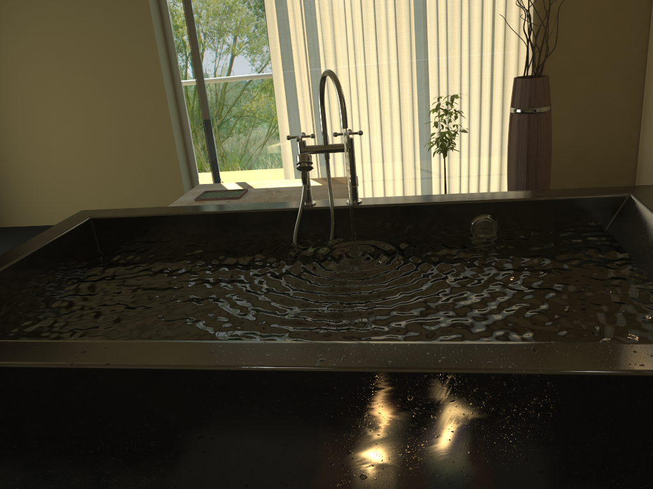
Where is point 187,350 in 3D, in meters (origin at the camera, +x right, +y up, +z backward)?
(-0.28, -0.23, -1.13)

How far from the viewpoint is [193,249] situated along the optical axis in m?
2.01

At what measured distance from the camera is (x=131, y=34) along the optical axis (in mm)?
4086

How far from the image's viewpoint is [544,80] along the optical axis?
304cm

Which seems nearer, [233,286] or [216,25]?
[233,286]

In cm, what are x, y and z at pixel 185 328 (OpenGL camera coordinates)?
(-36, -24, -145)

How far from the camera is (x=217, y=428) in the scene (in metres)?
1.11

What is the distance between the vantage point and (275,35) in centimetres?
388

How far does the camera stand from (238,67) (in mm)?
4214

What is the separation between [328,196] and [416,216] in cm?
147

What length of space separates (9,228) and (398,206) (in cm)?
414

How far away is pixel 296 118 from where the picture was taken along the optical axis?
4071 millimetres

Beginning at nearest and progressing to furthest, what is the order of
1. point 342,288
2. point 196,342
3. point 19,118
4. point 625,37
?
1. point 196,342
2. point 342,288
3. point 625,37
4. point 19,118

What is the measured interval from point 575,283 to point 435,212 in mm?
541

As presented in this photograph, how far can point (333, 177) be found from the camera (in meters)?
3.74

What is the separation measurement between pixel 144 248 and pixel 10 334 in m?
0.63

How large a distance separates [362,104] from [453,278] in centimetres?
258

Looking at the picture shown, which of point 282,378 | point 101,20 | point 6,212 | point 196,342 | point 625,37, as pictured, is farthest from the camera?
point 6,212

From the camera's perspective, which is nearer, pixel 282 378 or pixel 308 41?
pixel 282 378

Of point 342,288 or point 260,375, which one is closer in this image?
point 260,375

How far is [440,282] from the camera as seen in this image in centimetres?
156

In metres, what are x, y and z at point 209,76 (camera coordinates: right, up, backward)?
(-0.88, 1.21, -4.27)

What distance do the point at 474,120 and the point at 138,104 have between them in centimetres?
247
